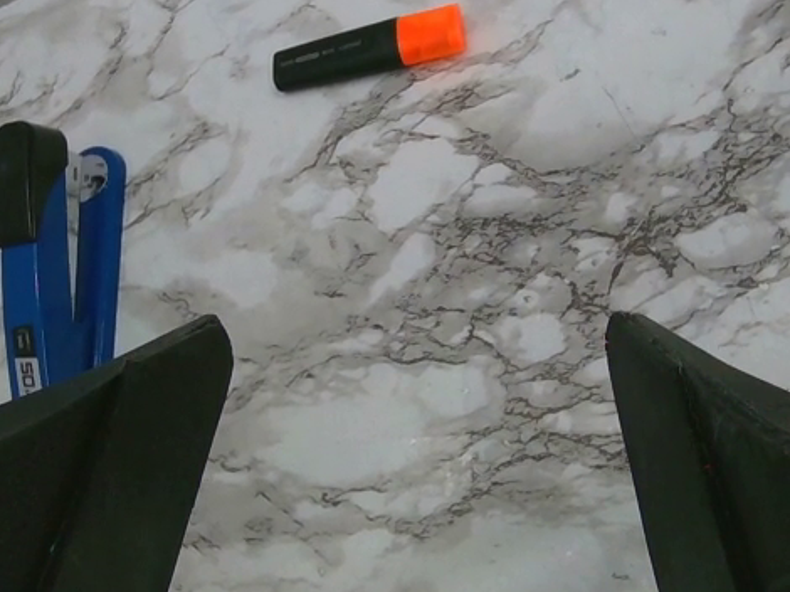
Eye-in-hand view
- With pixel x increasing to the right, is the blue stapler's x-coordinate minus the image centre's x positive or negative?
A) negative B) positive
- A)
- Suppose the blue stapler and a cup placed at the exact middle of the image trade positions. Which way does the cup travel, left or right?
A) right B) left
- B)
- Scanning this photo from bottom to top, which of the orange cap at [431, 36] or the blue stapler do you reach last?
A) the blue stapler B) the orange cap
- B)
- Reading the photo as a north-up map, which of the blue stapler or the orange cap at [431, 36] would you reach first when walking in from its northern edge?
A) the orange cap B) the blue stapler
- A)
